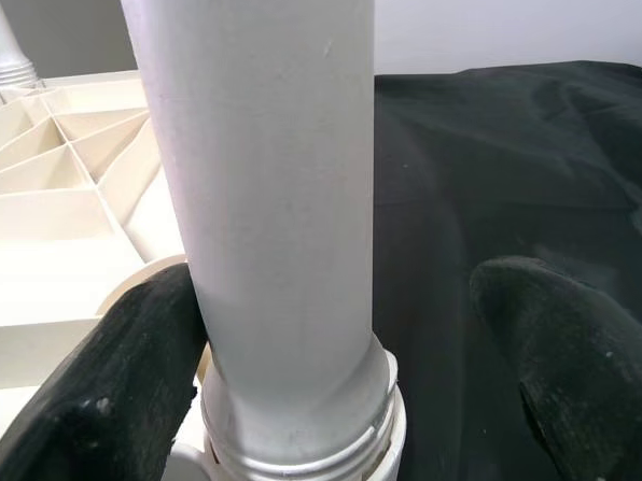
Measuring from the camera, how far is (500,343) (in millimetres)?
90

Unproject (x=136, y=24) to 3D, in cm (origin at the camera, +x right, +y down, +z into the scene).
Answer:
(-2.6, -3.0, 6.0)

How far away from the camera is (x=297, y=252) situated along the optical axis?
0.069 m

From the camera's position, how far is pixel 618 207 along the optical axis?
26.5 centimetres

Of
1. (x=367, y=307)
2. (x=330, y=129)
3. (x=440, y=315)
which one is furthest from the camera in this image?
(x=440, y=315)

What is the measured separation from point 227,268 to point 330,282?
1.7 cm

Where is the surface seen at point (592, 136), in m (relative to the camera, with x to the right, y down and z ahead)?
(0.219, -0.084, 0.349)

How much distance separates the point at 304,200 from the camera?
65 mm

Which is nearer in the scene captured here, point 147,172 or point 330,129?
point 330,129

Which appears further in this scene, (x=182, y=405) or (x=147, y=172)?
(x=147, y=172)

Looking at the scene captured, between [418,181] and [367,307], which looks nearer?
[367,307]

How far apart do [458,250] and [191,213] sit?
0.647ft

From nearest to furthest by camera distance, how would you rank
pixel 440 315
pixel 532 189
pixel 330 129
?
pixel 330 129, pixel 440 315, pixel 532 189

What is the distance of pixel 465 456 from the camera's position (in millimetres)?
143

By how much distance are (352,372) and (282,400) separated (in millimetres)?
15

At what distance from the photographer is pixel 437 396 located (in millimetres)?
163

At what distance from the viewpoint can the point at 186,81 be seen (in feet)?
0.193

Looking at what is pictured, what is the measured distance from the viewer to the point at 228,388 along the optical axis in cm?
8.7

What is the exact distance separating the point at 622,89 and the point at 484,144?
0.598 feet

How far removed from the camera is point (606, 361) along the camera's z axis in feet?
0.206

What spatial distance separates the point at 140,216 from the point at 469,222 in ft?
0.700

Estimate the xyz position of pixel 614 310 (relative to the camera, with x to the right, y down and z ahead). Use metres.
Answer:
(0.047, 0.011, 0.070)

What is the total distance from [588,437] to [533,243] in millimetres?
194
